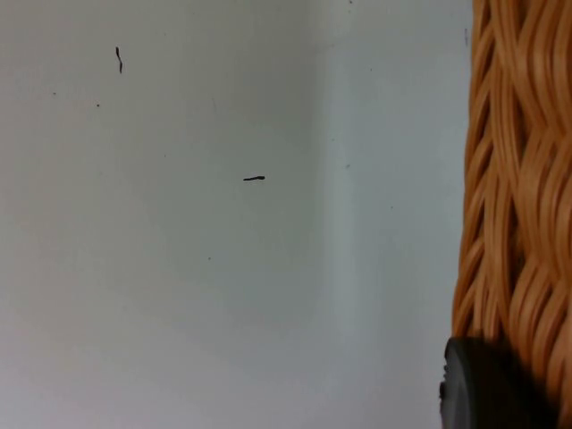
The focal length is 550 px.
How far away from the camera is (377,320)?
0.40m

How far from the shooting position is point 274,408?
0.38 metres

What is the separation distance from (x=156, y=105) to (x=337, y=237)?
0.15 metres

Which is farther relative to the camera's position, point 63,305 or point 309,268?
point 309,268

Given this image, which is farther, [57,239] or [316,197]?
[316,197]

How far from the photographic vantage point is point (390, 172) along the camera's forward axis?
15.12 inches

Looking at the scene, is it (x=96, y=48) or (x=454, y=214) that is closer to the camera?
(x=96, y=48)

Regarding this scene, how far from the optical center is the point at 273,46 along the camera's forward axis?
1.103 ft

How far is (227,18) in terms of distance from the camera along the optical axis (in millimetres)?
322

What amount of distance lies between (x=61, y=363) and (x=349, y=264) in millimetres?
192

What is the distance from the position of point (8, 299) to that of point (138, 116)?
0.12 metres

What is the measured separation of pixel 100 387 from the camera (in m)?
0.33

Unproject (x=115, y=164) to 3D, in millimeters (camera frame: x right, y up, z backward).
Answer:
(-98, 34, -311)

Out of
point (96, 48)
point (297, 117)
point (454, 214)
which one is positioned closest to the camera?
point (96, 48)

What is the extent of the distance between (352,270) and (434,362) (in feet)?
0.36

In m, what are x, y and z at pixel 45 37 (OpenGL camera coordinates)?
(-0.127, 0.097, -0.288)

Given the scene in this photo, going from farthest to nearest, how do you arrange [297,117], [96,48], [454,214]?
1. [454,214]
2. [297,117]
3. [96,48]

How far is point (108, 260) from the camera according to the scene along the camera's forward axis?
31.7 centimetres

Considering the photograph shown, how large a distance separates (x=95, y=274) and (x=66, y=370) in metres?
0.06

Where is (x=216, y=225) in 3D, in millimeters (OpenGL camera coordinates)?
(-45, -1, -340)

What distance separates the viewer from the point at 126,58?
30.5cm

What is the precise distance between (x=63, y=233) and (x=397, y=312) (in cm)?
23.5

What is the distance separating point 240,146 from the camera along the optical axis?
1.108ft
